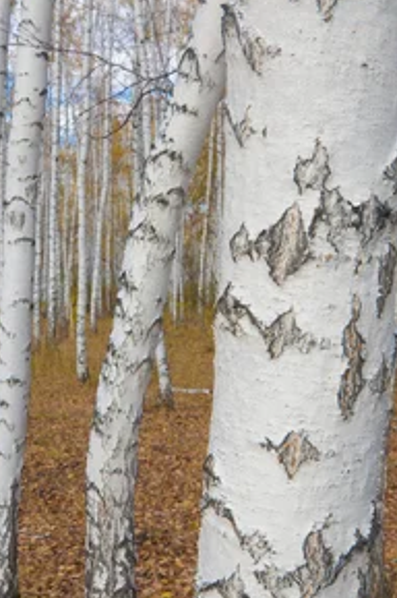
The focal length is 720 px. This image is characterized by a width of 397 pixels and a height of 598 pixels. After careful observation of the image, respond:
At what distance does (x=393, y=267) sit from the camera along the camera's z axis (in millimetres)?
907

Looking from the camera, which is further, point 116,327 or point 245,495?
point 116,327

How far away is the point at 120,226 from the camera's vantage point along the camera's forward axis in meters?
29.9

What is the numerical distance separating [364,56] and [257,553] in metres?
0.62

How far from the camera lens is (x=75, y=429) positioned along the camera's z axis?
8227 millimetres

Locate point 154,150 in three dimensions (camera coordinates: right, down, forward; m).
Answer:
(-0.18, -0.58, 2.75)

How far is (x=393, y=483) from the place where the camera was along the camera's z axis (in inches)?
251

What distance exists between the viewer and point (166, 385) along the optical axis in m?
9.34

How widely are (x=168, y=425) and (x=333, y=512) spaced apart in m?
7.87

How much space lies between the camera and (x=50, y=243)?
1398 cm

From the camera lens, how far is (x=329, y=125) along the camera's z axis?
845mm

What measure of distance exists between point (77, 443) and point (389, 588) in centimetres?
405

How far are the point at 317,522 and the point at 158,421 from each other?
319 inches

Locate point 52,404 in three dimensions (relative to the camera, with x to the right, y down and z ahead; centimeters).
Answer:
(-195, 140, 943)

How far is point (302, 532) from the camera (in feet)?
2.95

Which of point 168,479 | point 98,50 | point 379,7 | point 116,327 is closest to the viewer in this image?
point 379,7

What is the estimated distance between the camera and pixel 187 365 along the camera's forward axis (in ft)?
41.6

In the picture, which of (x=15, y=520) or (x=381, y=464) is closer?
(x=381, y=464)

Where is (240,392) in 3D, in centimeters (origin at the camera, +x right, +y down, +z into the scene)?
(5, 12, 92)

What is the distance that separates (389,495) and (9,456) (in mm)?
3550

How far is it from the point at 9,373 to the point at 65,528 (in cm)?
218

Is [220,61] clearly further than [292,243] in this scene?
Yes

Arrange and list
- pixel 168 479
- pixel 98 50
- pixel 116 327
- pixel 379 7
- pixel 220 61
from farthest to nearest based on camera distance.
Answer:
pixel 98 50 → pixel 168 479 → pixel 116 327 → pixel 220 61 → pixel 379 7
